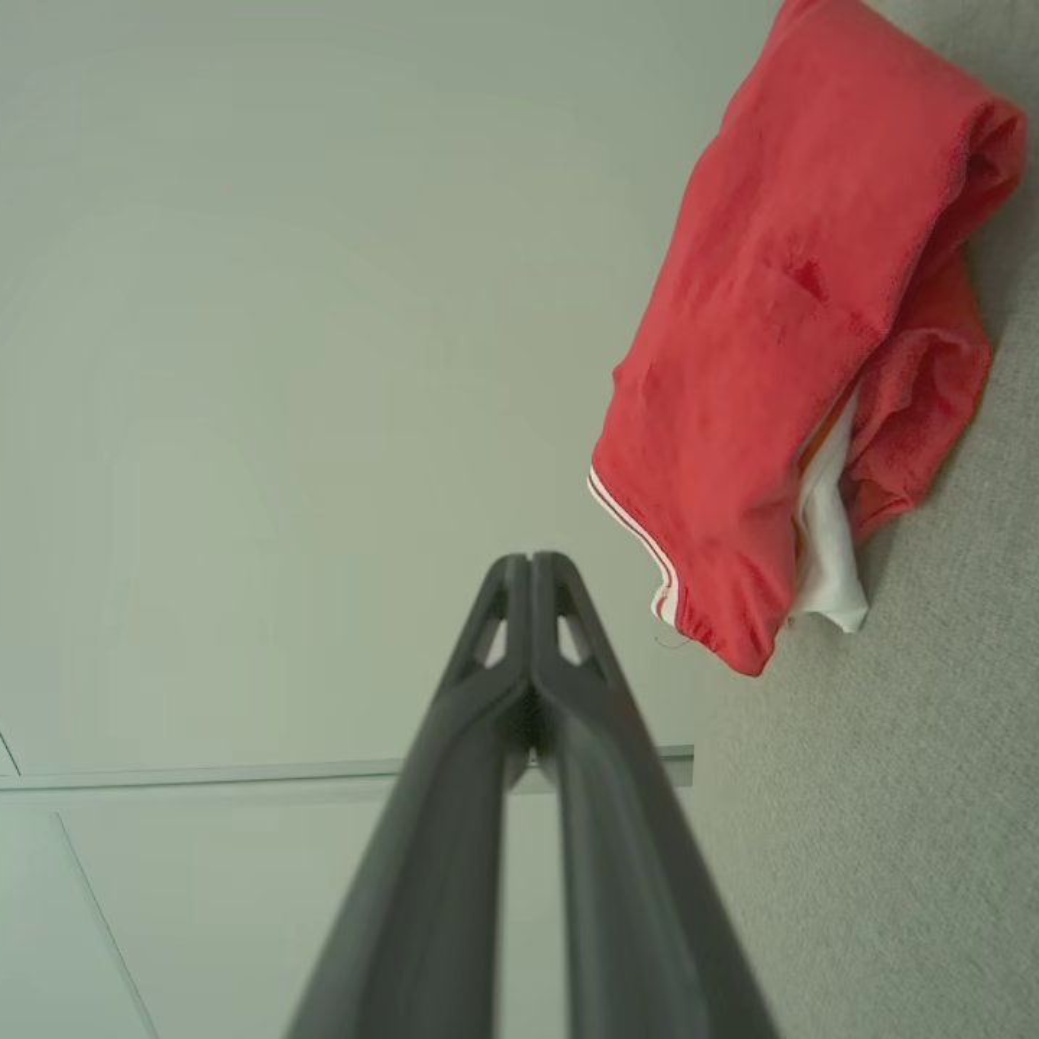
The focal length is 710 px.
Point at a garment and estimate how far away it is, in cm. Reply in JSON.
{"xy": [891, 120], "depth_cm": 16.6}
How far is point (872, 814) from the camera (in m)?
0.22
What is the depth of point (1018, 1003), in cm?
16.9
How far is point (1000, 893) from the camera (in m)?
0.17
